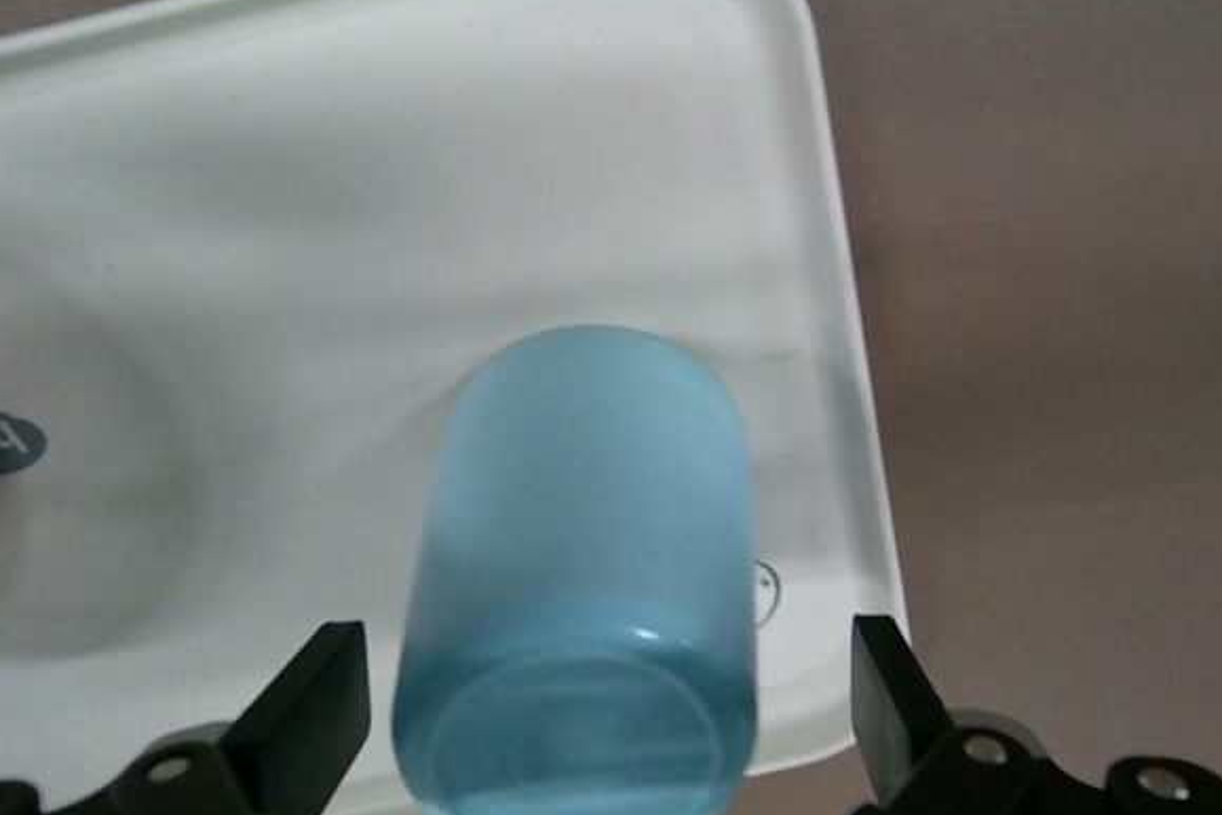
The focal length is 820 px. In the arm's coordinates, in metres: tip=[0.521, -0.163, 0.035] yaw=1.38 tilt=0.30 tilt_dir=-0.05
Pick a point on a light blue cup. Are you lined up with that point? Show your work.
Light blue cup: pixel (585, 547)
Going straight down, the gripper lands at: (615, 508)
Error right in the picture ≈ -0.003 m
Error up in the picture ≈ 0.041 m, ignoring height (the point only appears below the landing spot because of the viewpoint)
Picture right, in the arm's axes = (cos(yaw), sin(yaw)) = (cos(1.38), sin(1.38)) = (0.190, 0.982)
Picture up, in the arm's axes = (-sin(yaw), cos(yaw)) = (-0.982, 0.190)
Move = error right · picture right + error up · picture up = -0.003 · (0.190, 0.982) + 0.041 · (-0.982, 0.190) = (-0.041, 0.005) m
Target = tip + move = (0.521, -0.163) + (-0.041, 0.005) = (0.480, -0.158) m
Length of the move = √((-0.041)² + 0.005²) = 0.041 m
Lined up (within 0.02 m)? 0.041 ≥ 0.02, so no
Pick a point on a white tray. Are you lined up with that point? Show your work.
White tray: pixel (509, 125)
Going straight down, the gripper lands at: (615, 508)
Error right in the picture ≈ -0.018 m
Error up in the picture ≈ 0.094 m
Picture right, in the arm's axes = (cos(yaw), sin(yaw)) = (cos(1.38), sin(1.38)) = (0.190, 0.982)
Picture up, in the arm's axes = (-sin(yaw), cos(yaw)) = (-0.982, 0.190)
Move = error right · picture right + error up · picture up = -0.018 · (0.190, 0.982) + 0.094 · (-0.982, 0.190) = (-0.096, 0.000) m
Target = tip + move = (0.521, -0.163) + (-0.096, 0.000) = (0.425, -0.163) m
Length of the move = √((-0.096)² + 0.000²) = 0.096 m
Lined up (within 0.02 m)? 0.096 ≥ 0.02, so no
